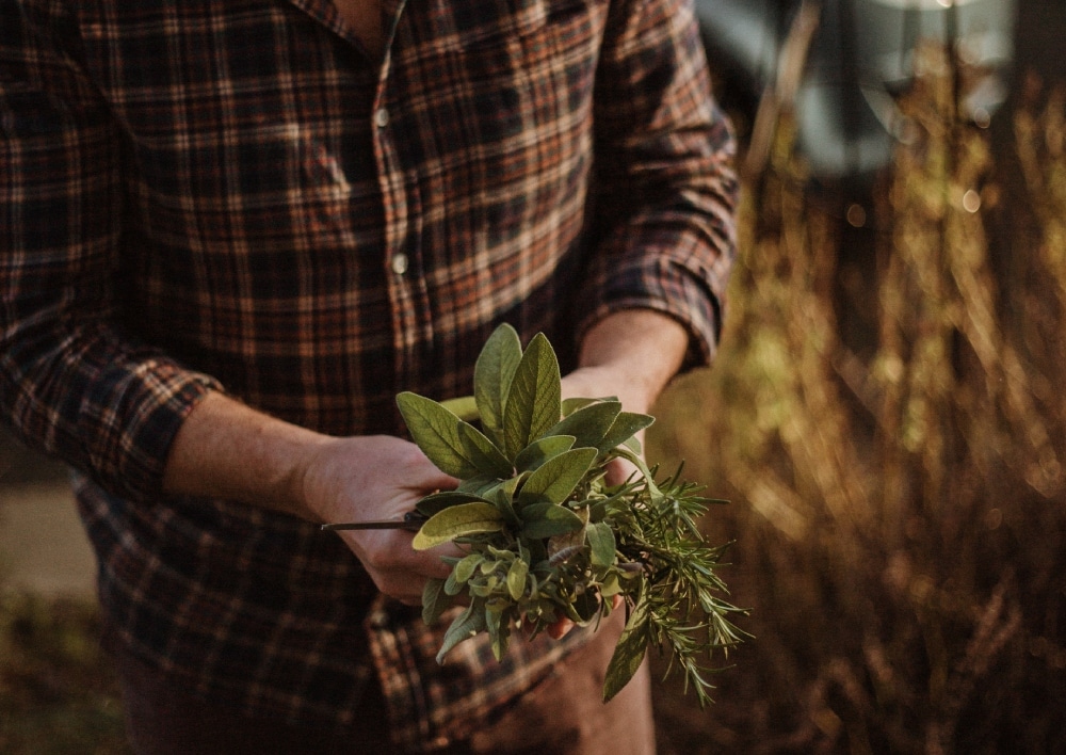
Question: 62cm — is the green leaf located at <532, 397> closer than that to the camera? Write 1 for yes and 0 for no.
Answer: 0

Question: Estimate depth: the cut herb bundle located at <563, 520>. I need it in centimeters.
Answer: About 88.5cm.

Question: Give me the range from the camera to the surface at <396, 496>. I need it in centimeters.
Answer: About 100.9cm.

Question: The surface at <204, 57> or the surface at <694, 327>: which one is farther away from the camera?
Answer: The surface at <694, 327>.

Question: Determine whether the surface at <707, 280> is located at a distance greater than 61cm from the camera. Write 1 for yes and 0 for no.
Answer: 1

